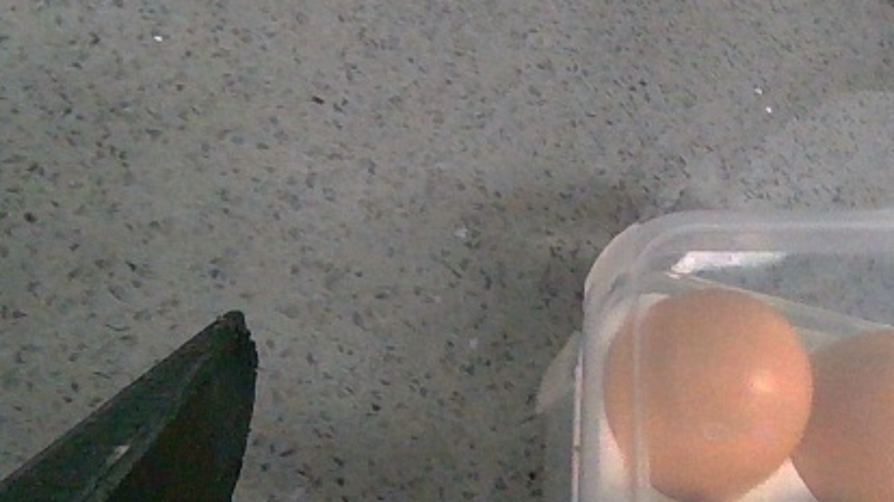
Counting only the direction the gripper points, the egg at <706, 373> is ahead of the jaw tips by 0.044 m.
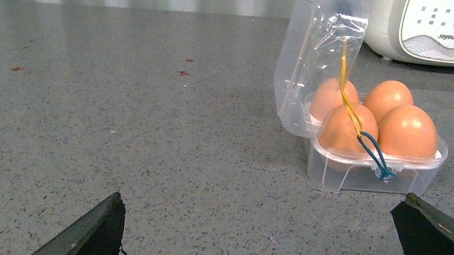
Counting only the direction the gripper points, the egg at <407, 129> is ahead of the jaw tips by 0.131 m.
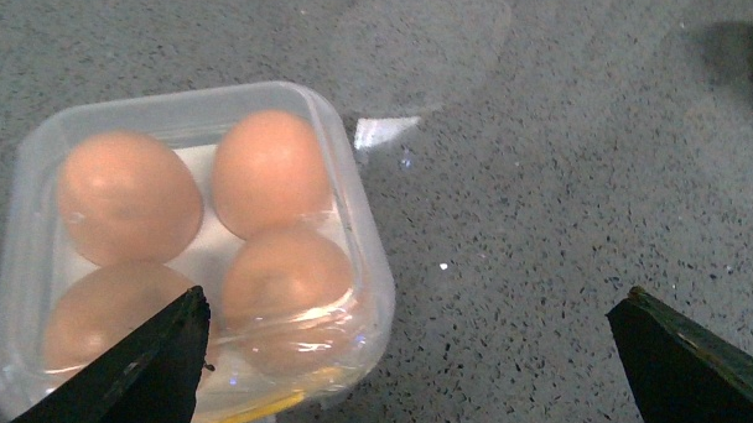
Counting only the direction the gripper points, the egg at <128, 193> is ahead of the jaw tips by 0.046 m.
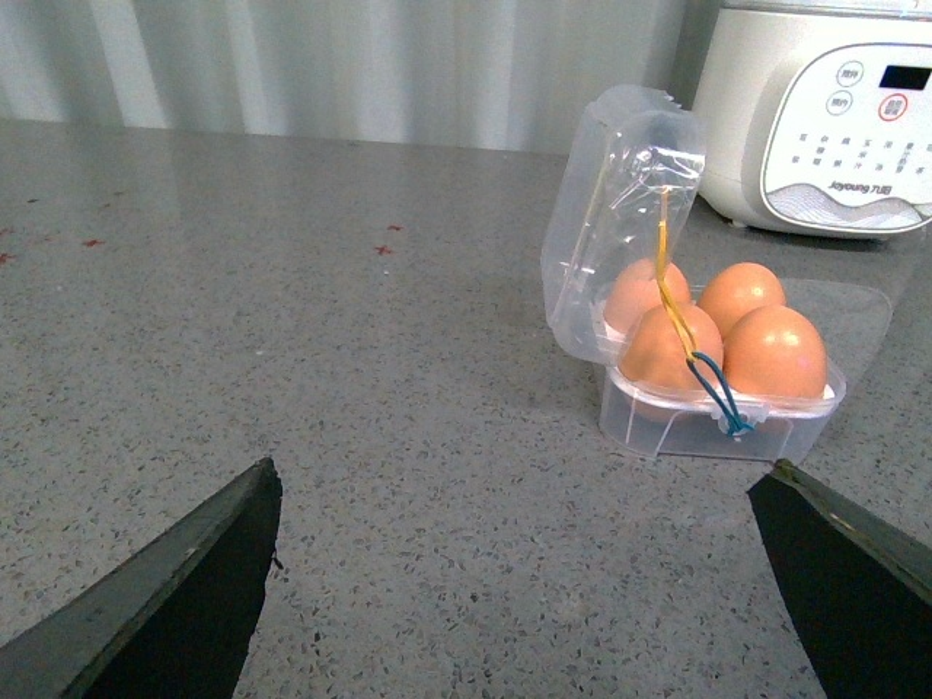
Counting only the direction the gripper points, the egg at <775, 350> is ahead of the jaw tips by 0.132 m.
